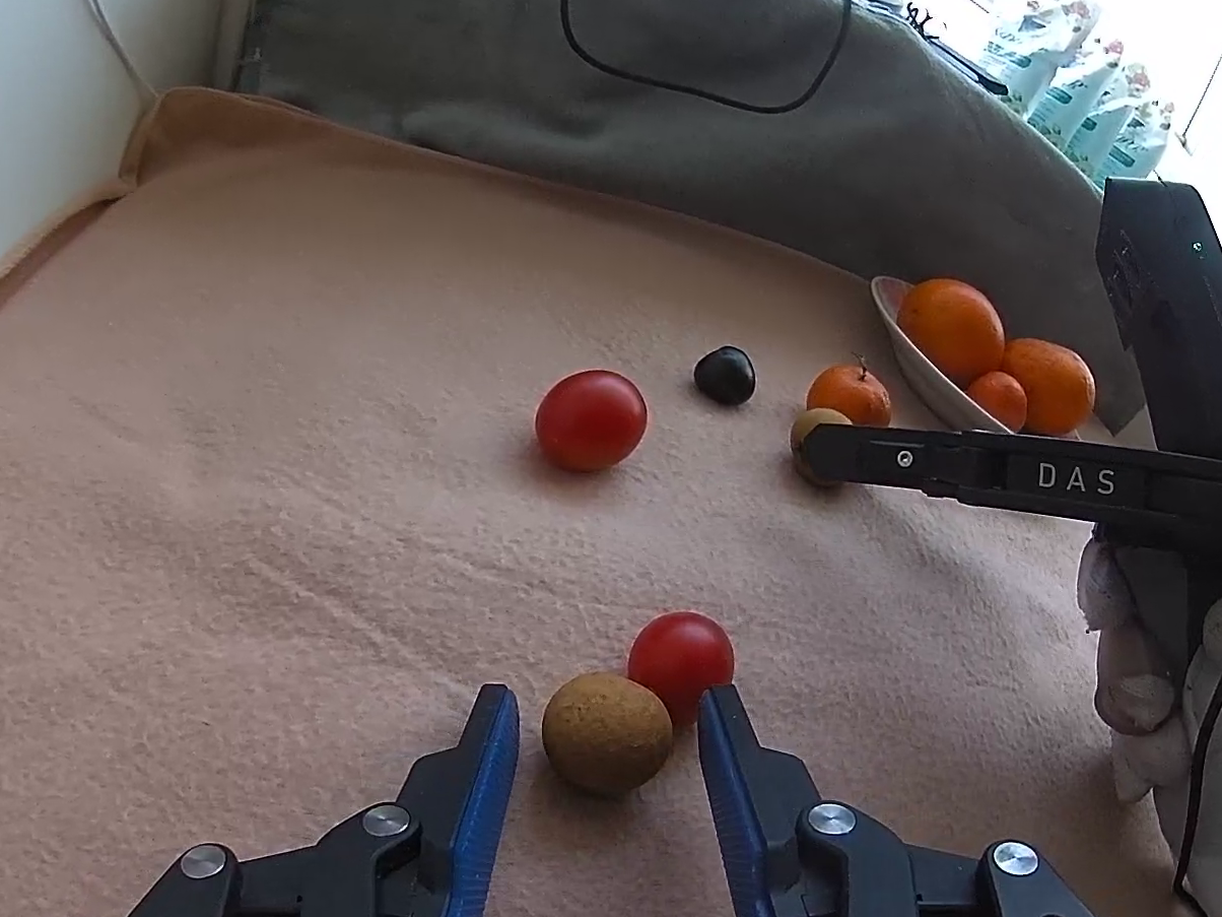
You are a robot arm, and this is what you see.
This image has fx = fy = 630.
Sorting the similar fruit at (945,317) and the small brown round fruit at (607,729) by pixel row counted from the top, smallest first, which ends up first in the list: the similar fruit at (945,317) or the small brown round fruit at (607,729)? the similar fruit
For a person standing where the camera is and facing the same way, which hand, left or right, is nearer to the similar fruit at (945,317)? right
To keep a tool well away from the small brown round fruit at (607,729), on which side of the similar fruit at (945,317) should it wait, left or right in the image? right
Once the picture is rotated 180 degrees, which would have the smaller top-origin y pixel value, the small brown round fruit at (607,729) or the red tomato at (590,417)? the small brown round fruit
Compared with the small brown round fruit at (607,729), is the similar fruit at (945,317) the object that calls for a wider grip from the robot hand? yes
